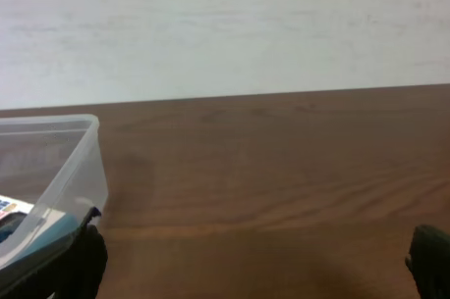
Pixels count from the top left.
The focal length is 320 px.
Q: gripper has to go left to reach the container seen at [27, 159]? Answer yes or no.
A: yes
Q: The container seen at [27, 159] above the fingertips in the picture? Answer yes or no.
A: yes
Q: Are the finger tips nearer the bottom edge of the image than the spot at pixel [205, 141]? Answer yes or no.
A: yes
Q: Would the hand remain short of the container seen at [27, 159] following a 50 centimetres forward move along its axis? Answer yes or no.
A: no
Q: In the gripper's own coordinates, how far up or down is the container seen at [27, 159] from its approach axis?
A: down: 10.3 centimetres
